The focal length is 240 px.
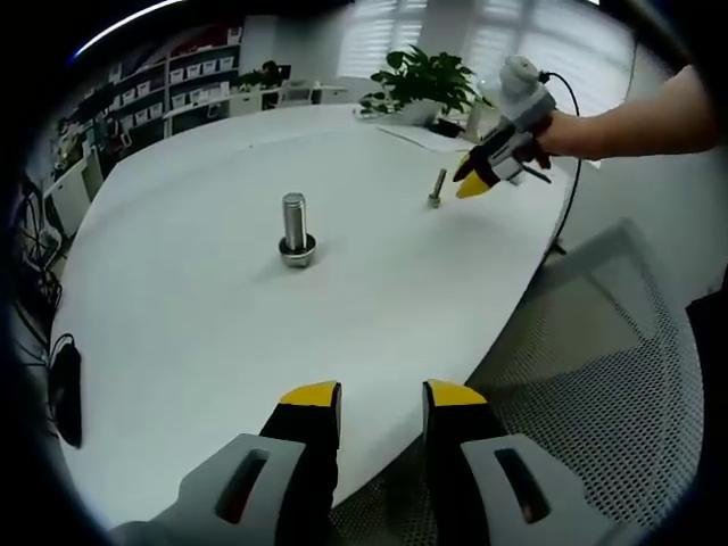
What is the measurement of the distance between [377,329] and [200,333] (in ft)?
0.49

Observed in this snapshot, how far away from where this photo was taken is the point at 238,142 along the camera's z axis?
1.533 ft

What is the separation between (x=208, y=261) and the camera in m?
0.21

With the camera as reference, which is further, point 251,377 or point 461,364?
point 461,364

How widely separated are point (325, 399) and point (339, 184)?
0.32 meters

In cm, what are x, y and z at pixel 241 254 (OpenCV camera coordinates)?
(-14.2, -2.4, 22.2)

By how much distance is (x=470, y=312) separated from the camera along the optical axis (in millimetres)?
217

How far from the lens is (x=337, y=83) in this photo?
3.00 meters

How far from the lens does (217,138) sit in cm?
50.4

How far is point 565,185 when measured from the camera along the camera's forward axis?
0.82 meters

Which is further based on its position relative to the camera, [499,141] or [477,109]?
[477,109]

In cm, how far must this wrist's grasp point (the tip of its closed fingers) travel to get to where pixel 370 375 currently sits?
4.4

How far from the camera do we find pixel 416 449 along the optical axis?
12.9 centimetres

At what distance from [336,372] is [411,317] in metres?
0.08

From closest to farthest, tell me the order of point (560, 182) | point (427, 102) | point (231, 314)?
point (231, 314) < point (427, 102) < point (560, 182)

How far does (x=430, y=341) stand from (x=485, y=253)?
159 mm

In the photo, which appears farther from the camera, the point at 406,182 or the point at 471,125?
the point at 471,125

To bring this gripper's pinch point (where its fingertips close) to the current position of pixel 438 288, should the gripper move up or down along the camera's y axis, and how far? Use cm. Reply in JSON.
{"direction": "up", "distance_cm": 4.0}

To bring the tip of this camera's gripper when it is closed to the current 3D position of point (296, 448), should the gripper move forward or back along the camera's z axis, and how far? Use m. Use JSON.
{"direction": "back", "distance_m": 0.065}

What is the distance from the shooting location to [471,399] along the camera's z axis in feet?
0.30

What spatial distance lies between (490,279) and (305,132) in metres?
0.60

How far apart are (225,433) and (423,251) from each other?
25.5cm

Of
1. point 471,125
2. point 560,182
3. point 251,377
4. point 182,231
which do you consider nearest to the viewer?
point 251,377

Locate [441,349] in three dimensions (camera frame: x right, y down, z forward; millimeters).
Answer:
(52, 59, 186)

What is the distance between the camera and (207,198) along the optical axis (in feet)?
0.94

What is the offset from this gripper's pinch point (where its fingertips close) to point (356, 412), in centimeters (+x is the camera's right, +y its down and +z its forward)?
(-1.2, 4.0, 1.9)

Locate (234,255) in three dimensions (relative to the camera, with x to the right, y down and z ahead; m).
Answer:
(-0.149, -0.023, 0.220)
